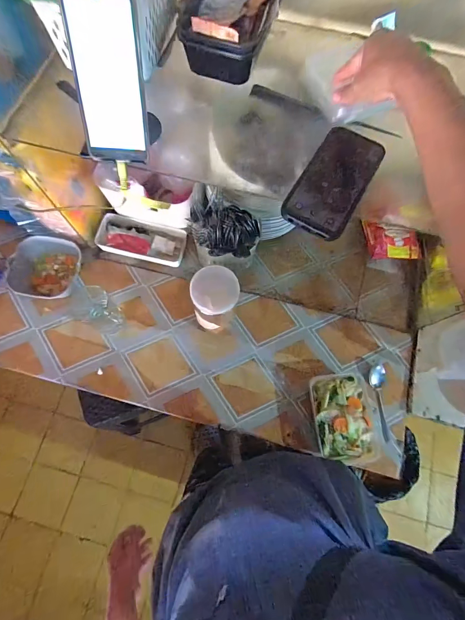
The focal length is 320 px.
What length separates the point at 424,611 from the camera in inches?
7.12

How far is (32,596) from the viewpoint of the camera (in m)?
1.219

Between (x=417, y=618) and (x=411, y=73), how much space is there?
43.0 centimetres

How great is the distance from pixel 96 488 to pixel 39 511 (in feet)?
0.783

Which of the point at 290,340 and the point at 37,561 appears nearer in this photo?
the point at 290,340

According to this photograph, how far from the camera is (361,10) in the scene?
540mm

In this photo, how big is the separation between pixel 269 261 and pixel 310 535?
22.51 inches

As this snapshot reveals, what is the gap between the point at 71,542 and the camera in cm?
126.7

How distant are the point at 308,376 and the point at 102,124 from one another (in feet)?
1.942

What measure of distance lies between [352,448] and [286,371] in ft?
0.655

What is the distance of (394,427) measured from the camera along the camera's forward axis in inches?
27.46

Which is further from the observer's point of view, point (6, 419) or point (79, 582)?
point (6, 419)

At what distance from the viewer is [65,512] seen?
131.8 cm

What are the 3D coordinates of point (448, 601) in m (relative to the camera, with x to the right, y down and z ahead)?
(0.122, 0.165, 0.179)

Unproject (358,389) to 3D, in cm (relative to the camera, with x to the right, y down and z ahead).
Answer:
(26.1, 16.4, 65.6)

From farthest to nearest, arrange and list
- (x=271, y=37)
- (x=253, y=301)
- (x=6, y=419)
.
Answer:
(x=6, y=419)
(x=253, y=301)
(x=271, y=37)

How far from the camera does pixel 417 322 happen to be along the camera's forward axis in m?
0.738

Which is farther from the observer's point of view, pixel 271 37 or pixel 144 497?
pixel 144 497

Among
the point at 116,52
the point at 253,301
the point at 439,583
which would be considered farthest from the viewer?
the point at 253,301

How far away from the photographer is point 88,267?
2.466ft

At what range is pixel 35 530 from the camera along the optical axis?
1.303 m

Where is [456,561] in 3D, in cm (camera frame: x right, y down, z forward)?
(13.8, 15.5, 19.6)

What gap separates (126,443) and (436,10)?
158.3 cm
